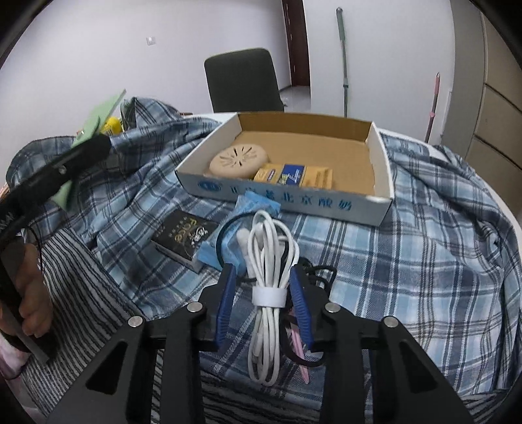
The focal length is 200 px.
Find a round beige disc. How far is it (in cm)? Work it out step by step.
Position in the image: (240, 158)
Edge pixels: (210, 161), (268, 161)
Size in pixels = 268 - 210 = 58 px
True size: about 8.0 cm
Distance = focal length * true size / size in pixels = 200 * 8.0 / 58 = 27.6 cm
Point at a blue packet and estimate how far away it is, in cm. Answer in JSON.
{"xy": [258, 202], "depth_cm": 18.4}
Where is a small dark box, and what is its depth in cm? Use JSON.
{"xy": [183, 233], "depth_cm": 18.1}
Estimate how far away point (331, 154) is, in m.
0.27
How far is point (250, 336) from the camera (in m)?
0.13
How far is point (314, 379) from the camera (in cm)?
10.3
